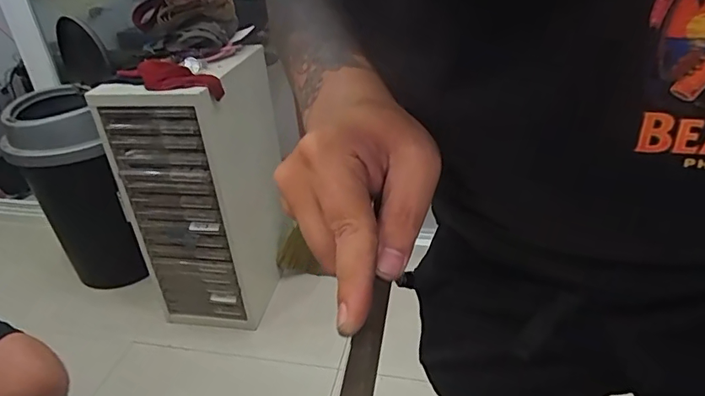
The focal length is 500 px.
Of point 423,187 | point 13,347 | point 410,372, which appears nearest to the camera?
point 423,187

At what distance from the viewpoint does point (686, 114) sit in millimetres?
167

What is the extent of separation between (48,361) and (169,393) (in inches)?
22.60

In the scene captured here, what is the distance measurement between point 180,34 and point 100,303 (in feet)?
3.99

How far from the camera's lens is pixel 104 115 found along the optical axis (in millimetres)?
1156

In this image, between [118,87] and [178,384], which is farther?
[178,384]

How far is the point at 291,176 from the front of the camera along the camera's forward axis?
236mm

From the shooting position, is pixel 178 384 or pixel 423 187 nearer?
pixel 423 187

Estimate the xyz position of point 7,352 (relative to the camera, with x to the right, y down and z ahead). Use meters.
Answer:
(-0.529, 0.237, 0.764)

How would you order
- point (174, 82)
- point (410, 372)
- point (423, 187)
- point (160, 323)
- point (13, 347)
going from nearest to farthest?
point (423, 187) → point (13, 347) → point (174, 82) → point (410, 372) → point (160, 323)

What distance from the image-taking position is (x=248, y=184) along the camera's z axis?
1342 mm

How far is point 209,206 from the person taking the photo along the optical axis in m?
1.25

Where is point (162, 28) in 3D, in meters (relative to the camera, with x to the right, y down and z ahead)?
(-0.479, -0.428, 1.256)

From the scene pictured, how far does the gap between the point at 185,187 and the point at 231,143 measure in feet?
0.52

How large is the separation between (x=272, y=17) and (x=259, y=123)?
0.99 metres

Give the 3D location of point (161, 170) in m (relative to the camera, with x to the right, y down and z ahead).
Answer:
(-0.466, -0.067, 1.215)

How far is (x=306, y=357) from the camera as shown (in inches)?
53.78

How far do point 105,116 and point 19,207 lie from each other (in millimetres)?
1314

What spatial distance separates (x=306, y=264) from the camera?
162.8 cm

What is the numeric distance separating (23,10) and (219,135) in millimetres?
927

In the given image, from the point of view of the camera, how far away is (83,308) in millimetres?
1914

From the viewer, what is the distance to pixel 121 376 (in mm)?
1343

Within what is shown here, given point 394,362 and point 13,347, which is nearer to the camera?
point 13,347
